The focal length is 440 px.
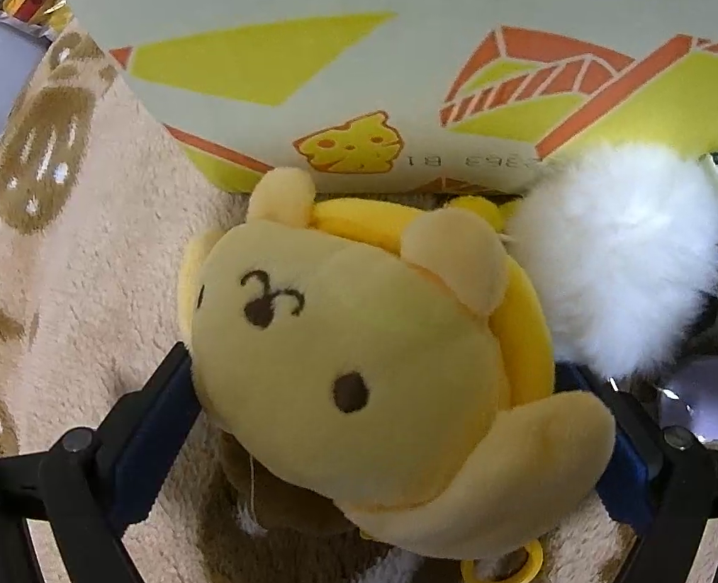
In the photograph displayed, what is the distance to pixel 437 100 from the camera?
0.080 meters

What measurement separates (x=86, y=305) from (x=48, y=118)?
136 millimetres

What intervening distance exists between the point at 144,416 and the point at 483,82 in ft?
0.311

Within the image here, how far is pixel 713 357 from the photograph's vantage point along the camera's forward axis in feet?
0.312

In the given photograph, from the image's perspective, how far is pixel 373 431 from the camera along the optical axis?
0.072 metres

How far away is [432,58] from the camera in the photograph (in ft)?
0.227

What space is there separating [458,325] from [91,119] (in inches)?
8.26

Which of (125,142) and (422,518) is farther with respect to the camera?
(125,142)

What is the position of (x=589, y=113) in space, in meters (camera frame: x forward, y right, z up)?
(0.077, 0.049, 0.036)

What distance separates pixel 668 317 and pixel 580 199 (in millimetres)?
32

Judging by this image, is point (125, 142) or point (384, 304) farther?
point (125, 142)

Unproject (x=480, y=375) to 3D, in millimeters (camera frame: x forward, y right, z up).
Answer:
(72, 20, -15)

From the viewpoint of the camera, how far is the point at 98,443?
7.2 cm

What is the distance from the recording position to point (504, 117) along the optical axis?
0.083 metres

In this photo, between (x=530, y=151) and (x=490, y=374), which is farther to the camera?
(x=530, y=151)

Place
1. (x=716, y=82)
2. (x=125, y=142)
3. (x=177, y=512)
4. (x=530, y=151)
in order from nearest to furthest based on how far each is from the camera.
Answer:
1. (x=716, y=82)
2. (x=530, y=151)
3. (x=177, y=512)
4. (x=125, y=142)

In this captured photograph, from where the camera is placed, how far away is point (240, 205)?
13.9 cm

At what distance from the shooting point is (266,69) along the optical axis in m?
0.076

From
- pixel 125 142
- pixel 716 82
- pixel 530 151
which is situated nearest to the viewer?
pixel 716 82

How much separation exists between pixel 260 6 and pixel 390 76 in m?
0.028

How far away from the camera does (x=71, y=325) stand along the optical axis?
14.9 cm

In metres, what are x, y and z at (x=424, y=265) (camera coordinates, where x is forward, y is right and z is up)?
(0.076, 0.012, 0.005)

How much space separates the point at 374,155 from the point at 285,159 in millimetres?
24
